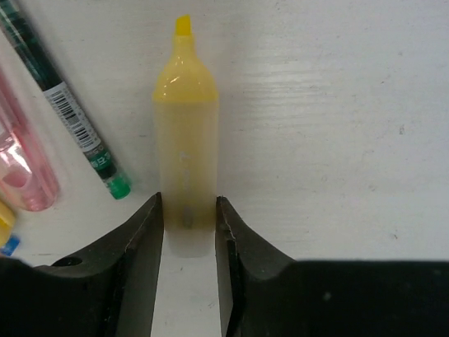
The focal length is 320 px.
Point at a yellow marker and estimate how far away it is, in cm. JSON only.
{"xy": [185, 95], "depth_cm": 11.6}
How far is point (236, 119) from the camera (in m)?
0.144
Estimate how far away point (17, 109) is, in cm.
13.8
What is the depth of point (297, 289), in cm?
3.3
